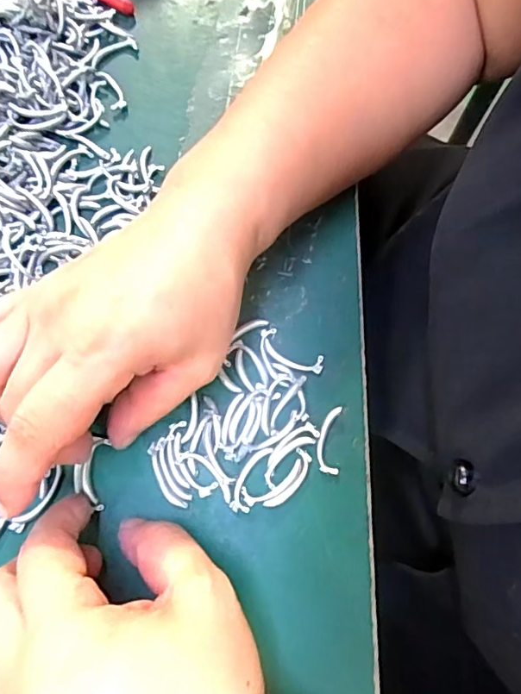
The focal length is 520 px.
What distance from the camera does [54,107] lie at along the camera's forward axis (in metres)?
0.28

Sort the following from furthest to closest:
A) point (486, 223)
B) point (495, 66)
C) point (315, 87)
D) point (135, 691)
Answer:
point (495, 66)
point (315, 87)
point (486, 223)
point (135, 691)

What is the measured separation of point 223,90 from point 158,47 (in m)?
0.05

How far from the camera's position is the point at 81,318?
18.0 cm

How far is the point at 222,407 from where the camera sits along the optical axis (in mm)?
244

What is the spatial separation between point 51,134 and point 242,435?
0.637 ft

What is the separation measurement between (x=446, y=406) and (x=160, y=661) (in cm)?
12.9

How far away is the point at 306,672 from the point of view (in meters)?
0.22

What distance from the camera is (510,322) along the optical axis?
170 millimetres

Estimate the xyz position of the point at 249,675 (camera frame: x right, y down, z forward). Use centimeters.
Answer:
(-0.3, 10.6, 17.5)

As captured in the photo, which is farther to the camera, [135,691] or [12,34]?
[12,34]

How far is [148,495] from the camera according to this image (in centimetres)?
23.6

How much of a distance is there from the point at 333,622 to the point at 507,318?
14.5 cm

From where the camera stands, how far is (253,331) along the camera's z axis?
254mm

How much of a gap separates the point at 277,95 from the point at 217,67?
10.1cm

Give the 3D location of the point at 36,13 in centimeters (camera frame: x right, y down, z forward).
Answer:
(-12.5, -18.6, 28.4)

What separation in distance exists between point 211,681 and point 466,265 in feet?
0.53

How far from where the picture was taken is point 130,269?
7.51 inches

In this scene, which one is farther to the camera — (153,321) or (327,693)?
(327,693)

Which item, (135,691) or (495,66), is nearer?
(135,691)

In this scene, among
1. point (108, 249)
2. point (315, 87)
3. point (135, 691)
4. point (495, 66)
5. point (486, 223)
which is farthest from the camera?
point (495, 66)

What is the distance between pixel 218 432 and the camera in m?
0.24

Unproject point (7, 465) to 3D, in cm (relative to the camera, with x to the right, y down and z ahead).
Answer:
(-8.5, 3.9, 17.9)
